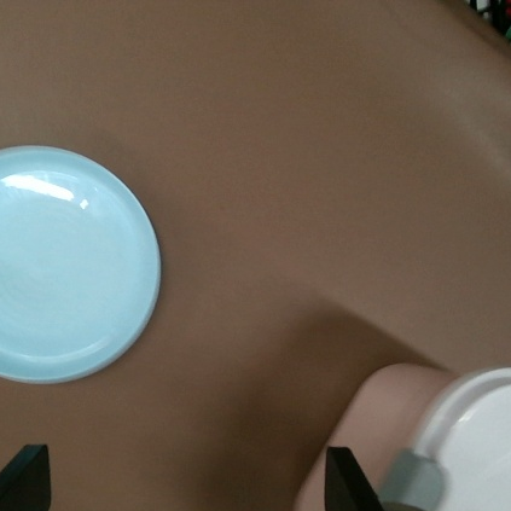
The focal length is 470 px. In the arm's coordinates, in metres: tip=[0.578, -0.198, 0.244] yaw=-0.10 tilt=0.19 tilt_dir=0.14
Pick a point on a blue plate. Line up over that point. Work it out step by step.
Blue plate: pixel (39, 259)
Where the gripper would land: (151, 355)
Gap right in the picture ≈ -0.090 m
Gap up in the picture ≈ 0.084 m
Picture right, in the arm's axes = (cos(yaw), sin(yaw)) = (cos(-0.10), sin(-0.10)) = (0.995, -0.100)
Picture up, in the arm's axes = (-sin(yaw), cos(yaw)) = (0.100, 0.995)
Move = gap right × picture right + gap up × picture up = -0.090 × (0.995, -0.100) + 0.084 × (0.100, 0.995) = (-0.081, 0.093) m
Goal = tip + move = (0.578, -0.198) + (-0.081, 0.093) = (0.497, -0.105) m
Length of the move = √((-0.081)² + 0.093²) = 0.123 m
Already lined up (within 0.02 m)? 0.123 ≥ 0.02, so no
